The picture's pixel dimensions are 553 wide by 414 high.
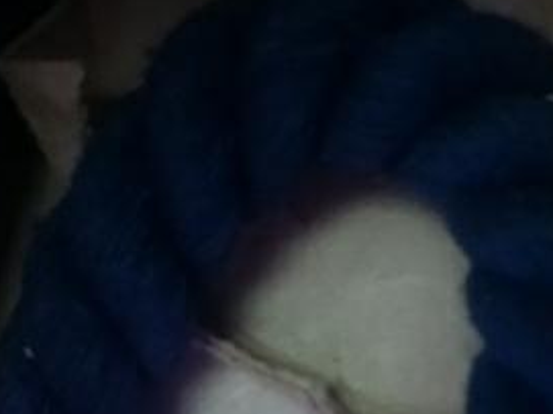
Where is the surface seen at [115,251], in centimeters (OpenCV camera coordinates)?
(-1.8, 0.5, 7.7)

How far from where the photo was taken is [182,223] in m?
0.078

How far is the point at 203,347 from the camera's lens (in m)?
0.080

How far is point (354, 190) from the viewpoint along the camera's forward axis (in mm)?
82

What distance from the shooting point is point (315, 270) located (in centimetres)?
8.0

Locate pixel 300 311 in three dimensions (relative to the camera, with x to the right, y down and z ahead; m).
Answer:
(0.003, 0.012, 0.079)

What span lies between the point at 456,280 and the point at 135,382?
39 mm

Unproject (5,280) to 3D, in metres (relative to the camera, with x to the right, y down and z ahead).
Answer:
(-0.035, 0.009, 0.090)

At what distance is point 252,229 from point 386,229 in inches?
0.65

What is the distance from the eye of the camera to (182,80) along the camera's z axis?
7.6 centimetres

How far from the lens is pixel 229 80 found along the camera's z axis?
7.6 centimetres

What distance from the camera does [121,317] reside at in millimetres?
78

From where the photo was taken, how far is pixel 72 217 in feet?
0.260

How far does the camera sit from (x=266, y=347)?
79 mm
